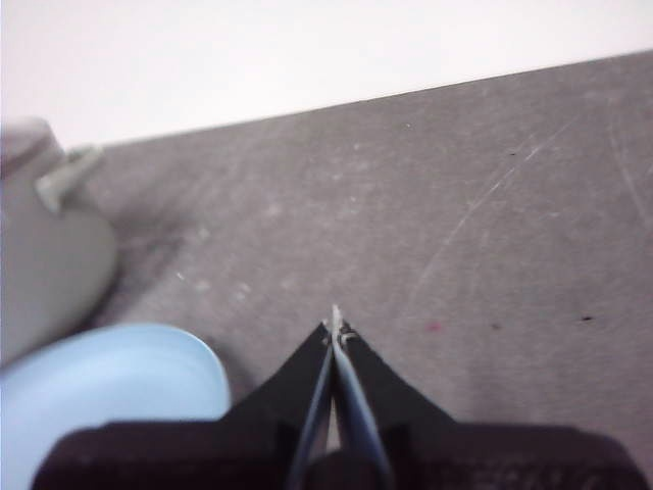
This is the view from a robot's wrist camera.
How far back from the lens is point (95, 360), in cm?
31.9

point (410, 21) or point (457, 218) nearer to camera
point (457, 218)

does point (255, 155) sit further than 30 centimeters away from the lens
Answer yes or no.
yes

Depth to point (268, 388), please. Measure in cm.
9.0

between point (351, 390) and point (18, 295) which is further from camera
point (18, 295)

